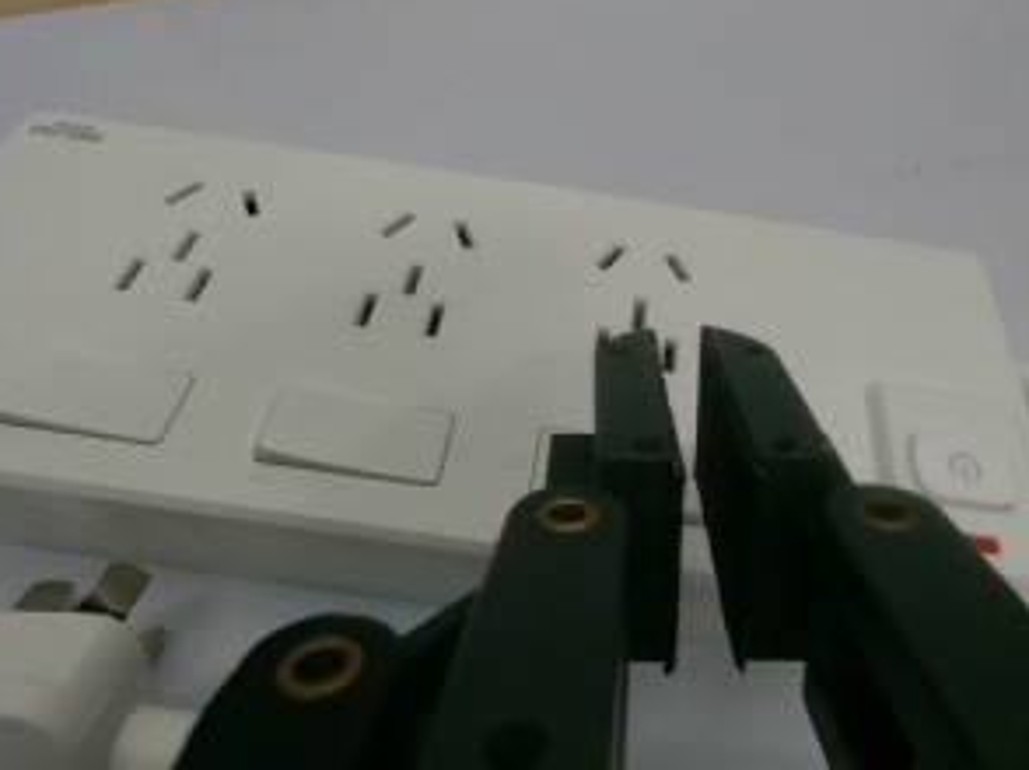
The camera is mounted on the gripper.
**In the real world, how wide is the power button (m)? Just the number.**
0.017

